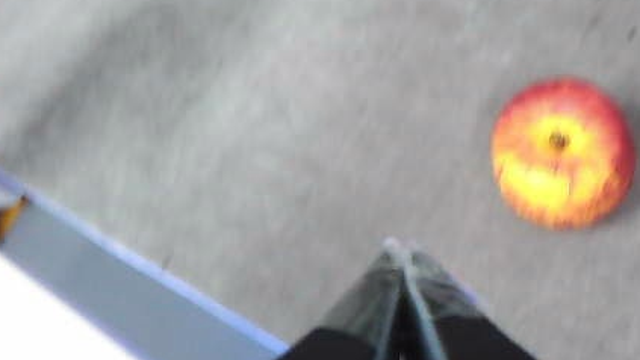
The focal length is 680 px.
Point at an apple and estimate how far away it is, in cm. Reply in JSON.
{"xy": [565, 156], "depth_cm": 31.6}
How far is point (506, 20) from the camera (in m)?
0.443
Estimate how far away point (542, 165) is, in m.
0.317
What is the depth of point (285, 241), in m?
0.425
